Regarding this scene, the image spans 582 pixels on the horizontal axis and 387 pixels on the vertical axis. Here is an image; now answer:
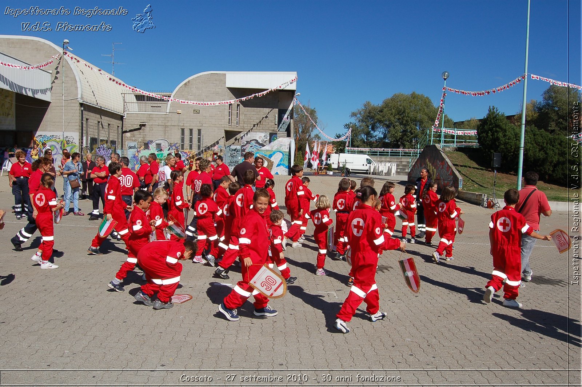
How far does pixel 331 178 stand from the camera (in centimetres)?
2969

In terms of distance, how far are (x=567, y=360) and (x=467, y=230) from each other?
908 cm

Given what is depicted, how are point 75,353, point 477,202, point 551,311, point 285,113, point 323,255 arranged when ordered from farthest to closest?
point 285,113 > point 477,202 > point 323,255 > point 551,311 > point 75,353

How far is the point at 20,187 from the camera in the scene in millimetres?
10906

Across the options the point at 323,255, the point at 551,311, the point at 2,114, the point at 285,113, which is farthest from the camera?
the point at 285,113

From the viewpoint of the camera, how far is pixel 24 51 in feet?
80.6

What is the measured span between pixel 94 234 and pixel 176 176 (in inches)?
137

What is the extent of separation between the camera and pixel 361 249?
469 cm

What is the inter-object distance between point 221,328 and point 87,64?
80.6ft

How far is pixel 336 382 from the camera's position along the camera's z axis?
11.7ft

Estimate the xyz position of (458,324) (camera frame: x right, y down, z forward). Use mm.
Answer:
(2163, 1692, 5008)

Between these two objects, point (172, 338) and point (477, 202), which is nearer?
point (172, 338)

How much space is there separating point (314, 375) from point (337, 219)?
4280 millimetres

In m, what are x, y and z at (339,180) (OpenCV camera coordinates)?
(3.54, -0.98, 28.47)

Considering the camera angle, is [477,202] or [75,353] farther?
[477,202]

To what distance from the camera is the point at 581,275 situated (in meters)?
6.99

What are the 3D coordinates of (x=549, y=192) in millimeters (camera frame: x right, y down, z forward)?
(13992, -30, 20984)

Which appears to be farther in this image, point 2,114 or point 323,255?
point 2,114

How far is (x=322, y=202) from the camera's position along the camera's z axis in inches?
282

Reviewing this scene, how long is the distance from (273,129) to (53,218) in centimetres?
2760

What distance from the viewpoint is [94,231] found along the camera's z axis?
9.99 m

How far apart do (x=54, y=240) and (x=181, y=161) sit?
350cm

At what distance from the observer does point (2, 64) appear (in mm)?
20234
